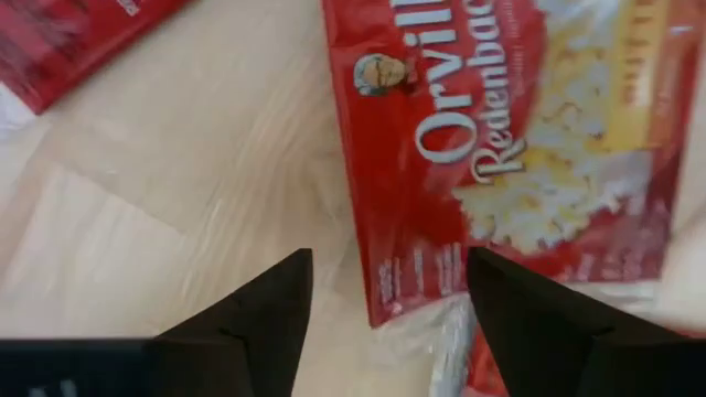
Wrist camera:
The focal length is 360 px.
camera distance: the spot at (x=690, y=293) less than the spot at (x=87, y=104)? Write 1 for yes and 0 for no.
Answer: 0
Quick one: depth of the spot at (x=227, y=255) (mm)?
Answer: 120 mm.
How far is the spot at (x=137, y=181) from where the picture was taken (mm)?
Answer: 111 mm.
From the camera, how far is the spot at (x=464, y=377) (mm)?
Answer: 129 mm.
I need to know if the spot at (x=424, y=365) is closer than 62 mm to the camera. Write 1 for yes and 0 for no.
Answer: 0
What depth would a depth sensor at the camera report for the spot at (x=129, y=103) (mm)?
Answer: 104 mm.
